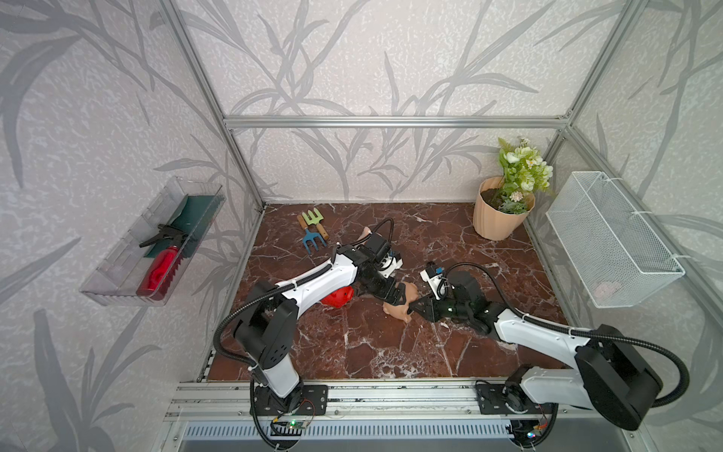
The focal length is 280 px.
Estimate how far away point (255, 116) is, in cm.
95.6
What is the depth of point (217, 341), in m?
0.438
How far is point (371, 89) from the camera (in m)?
0.901
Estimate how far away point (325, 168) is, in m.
1.137
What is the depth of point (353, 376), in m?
0.794
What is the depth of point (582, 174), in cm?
81.0
